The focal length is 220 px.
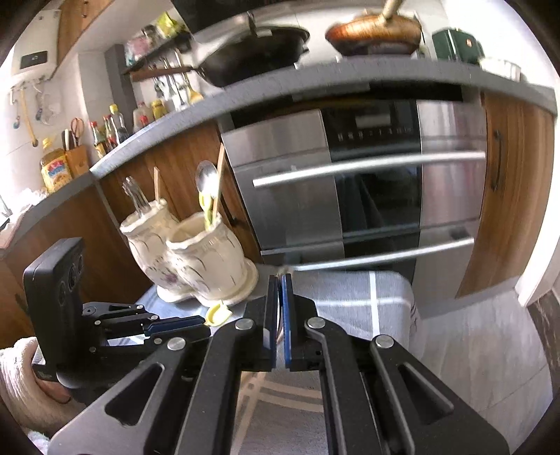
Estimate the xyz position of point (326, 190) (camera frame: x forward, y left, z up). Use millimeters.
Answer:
(425, -99, 80)

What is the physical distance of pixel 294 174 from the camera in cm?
37.6

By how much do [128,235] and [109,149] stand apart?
2.626 feet

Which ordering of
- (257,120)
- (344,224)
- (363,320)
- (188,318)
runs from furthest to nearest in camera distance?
(344,224) → (257,120) → (363,320) → (188,318)

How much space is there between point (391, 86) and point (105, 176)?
80.9 centimetres

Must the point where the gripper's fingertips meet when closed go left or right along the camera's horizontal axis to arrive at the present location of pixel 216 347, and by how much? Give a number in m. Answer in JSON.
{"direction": "left", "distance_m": 0.022}

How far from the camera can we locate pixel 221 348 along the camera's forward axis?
0.064m

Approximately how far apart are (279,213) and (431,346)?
0.683m

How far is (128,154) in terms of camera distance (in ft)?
1.344

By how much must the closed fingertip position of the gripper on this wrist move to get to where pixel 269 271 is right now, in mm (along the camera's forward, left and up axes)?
(205, 14, -29)

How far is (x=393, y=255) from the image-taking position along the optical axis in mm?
427

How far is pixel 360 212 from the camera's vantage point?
440 mm

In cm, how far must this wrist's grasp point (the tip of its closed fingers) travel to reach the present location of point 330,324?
5.5

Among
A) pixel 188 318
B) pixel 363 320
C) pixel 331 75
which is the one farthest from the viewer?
pixel 331 75

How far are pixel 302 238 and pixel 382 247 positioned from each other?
0.196 meters

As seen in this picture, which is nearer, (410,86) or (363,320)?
(363,320)

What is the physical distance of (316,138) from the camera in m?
0.372

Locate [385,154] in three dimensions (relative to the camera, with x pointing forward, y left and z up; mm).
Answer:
(363, -211, 146)

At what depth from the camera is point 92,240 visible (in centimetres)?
48.0

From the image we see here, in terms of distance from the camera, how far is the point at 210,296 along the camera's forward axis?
270mm

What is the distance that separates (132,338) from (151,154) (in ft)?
1.326

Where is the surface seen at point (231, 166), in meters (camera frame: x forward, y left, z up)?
(0.428, 0.095, 0.131)

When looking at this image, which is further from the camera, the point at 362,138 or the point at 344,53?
the point at 344,53

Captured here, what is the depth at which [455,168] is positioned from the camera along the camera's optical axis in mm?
335

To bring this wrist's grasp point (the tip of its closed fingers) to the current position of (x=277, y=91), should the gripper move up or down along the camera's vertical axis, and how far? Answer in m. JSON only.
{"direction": "up", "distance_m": 0.269}

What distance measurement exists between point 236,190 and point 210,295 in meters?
0.257

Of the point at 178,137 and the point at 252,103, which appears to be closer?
the point at 252,103
